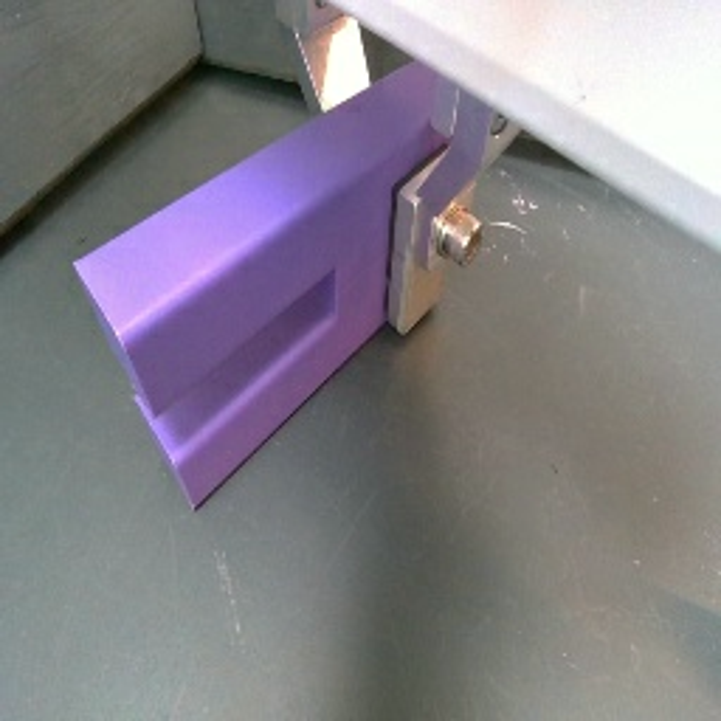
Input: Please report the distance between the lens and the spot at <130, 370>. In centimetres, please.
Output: 9.2 cm
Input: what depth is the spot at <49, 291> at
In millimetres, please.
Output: 158 mm
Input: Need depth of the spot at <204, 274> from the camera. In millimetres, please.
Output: 94 mm
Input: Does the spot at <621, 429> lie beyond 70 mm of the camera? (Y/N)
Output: Y
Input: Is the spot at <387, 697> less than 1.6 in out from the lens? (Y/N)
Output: N
